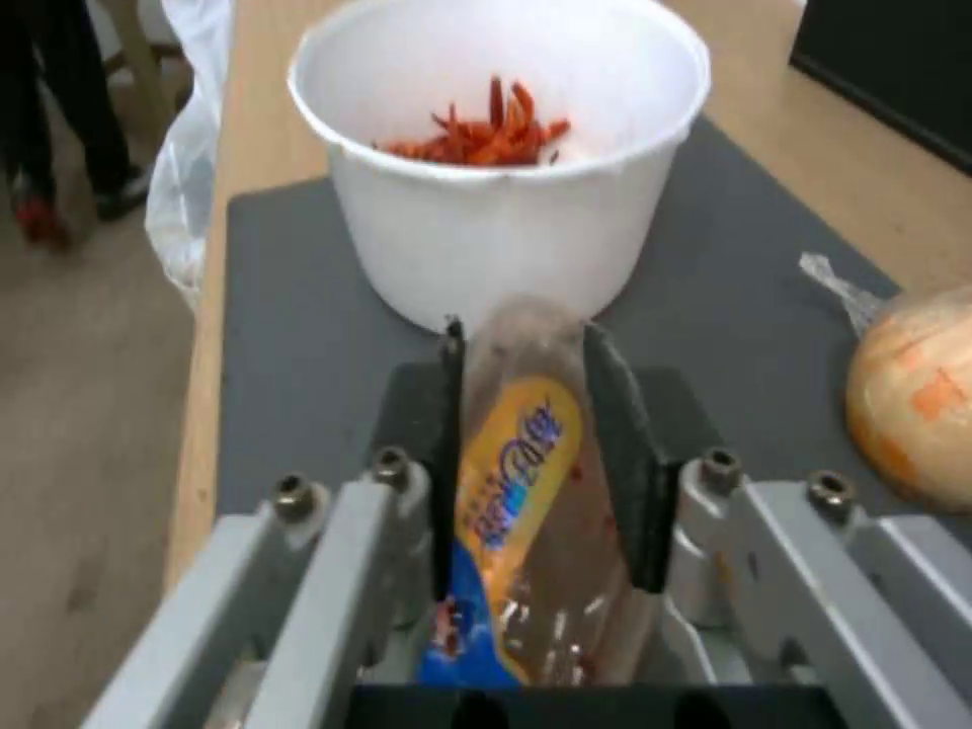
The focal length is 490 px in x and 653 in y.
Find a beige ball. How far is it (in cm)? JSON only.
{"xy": [910, 404], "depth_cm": 21.2}
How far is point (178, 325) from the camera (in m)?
1.380
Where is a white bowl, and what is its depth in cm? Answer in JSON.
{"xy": [507, 222], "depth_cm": 23.4}
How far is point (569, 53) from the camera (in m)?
0.372
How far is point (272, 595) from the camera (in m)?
0.075
